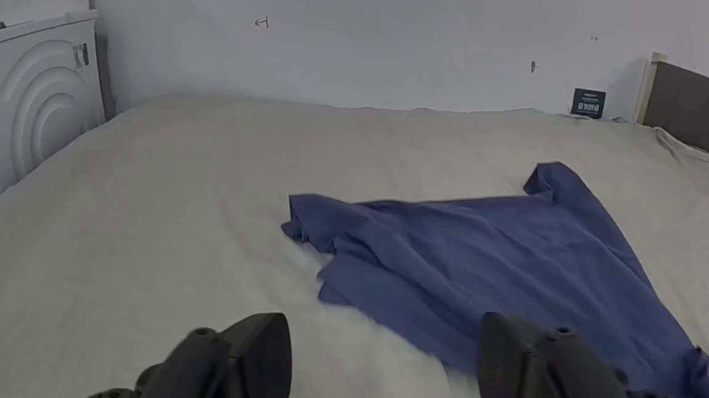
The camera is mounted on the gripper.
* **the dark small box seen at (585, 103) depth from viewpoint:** 1318 mm
